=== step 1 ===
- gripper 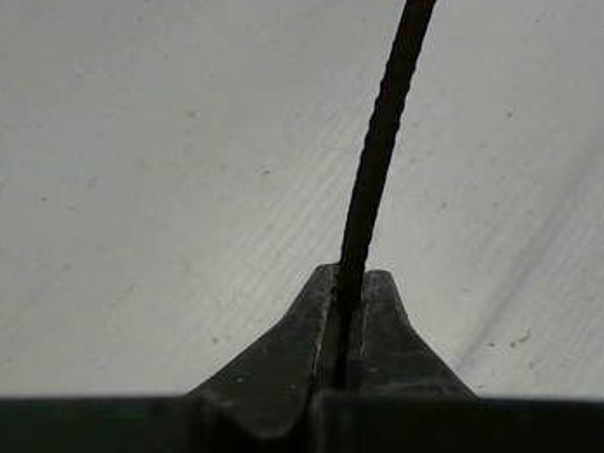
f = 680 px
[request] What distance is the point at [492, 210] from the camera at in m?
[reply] 0.205
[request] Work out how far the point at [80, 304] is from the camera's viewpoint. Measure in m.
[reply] 0.228
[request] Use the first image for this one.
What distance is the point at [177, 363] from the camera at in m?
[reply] 0.212
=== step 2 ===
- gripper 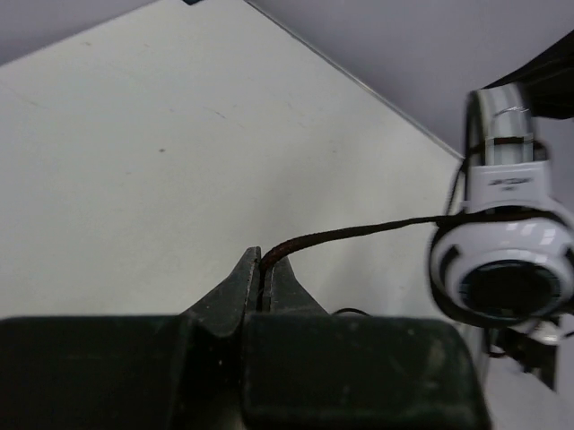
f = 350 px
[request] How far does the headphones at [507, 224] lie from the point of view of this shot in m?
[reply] 0.235
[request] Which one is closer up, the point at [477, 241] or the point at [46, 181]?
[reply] point at [477, 241]
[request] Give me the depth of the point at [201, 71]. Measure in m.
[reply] 0.555
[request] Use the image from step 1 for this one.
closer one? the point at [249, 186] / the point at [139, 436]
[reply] point at [139, 436]
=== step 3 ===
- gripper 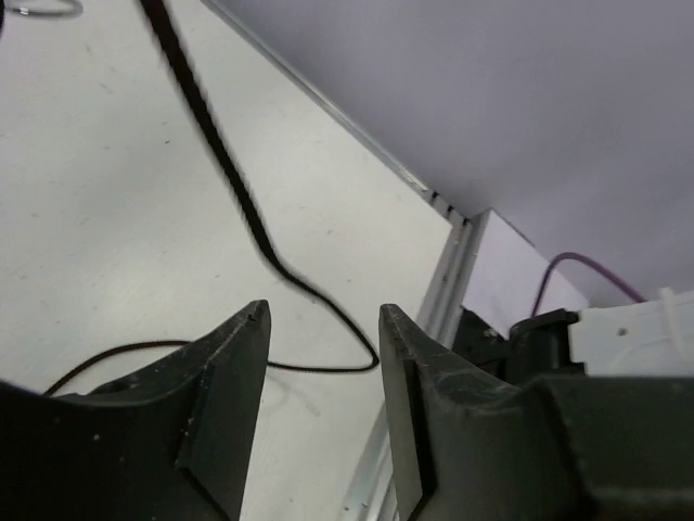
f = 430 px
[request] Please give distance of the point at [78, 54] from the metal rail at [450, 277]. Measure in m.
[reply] 0.449
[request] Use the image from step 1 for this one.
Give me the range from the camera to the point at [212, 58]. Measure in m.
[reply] 0.253
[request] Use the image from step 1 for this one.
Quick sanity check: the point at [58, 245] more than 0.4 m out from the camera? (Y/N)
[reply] N
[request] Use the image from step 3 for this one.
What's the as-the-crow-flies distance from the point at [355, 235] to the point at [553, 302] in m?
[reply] 0.340
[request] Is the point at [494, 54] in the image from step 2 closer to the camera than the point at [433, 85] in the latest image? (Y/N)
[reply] N
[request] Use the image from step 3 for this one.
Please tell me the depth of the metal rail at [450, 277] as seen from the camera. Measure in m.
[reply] 0.531
